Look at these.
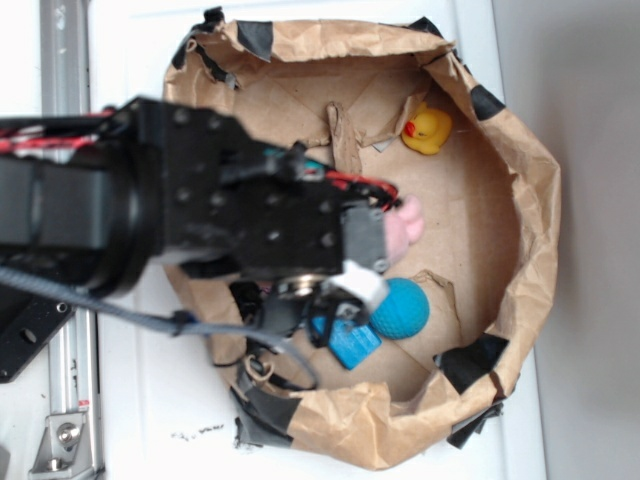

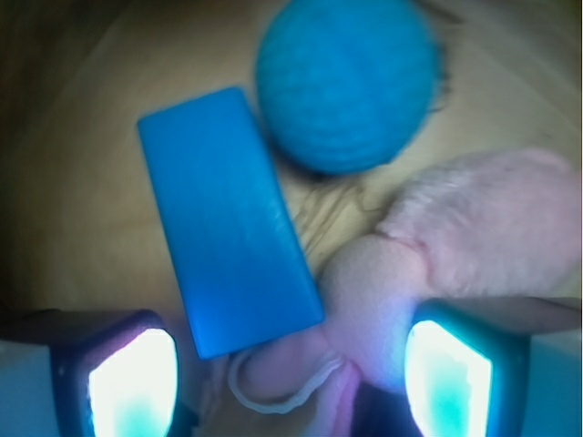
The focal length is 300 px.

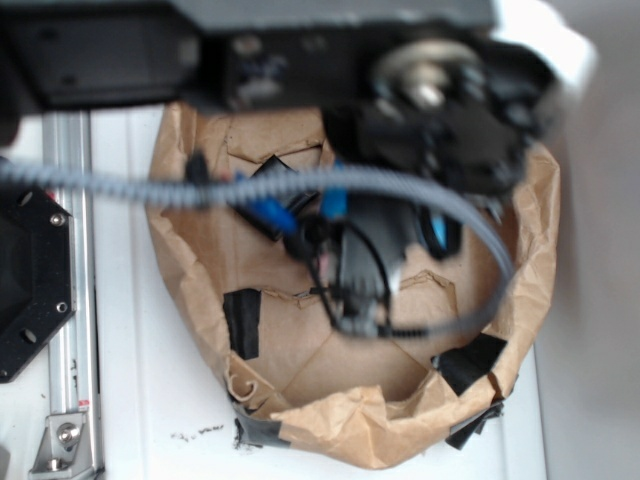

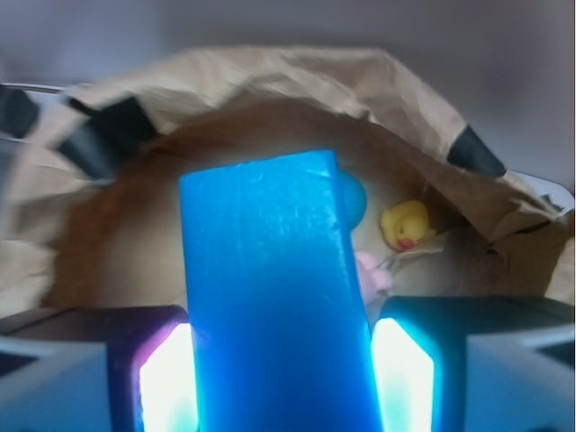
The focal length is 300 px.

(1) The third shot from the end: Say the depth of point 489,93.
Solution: 98 millimeters.
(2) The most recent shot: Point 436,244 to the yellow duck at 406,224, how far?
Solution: 27 millimeters.
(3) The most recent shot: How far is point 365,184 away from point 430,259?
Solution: 71 millimeters.
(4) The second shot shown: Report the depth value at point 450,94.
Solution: 99 millimeters.
